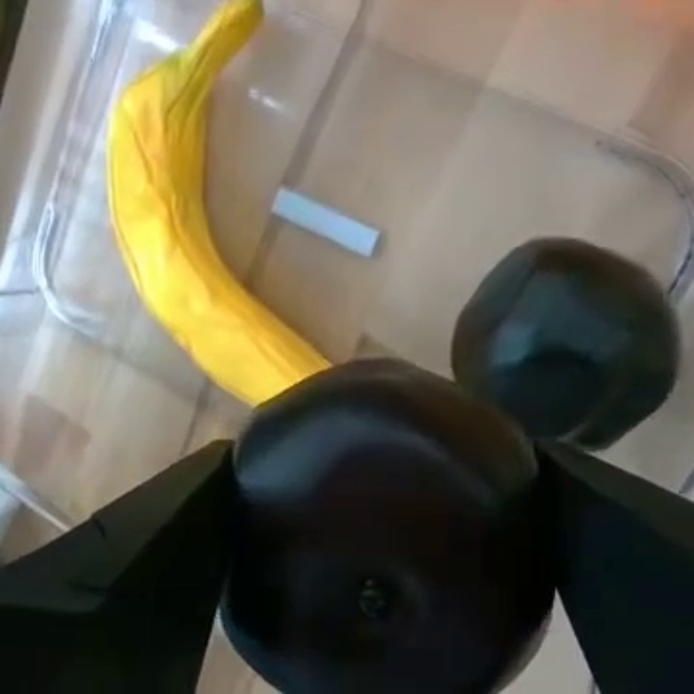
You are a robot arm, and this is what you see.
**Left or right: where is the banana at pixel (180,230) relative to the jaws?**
Left

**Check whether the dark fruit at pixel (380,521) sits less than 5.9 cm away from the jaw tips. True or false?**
True

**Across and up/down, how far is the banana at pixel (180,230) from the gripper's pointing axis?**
5.9 cm left, then 2.3 cm up

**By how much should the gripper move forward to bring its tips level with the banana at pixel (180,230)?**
10.7 cm

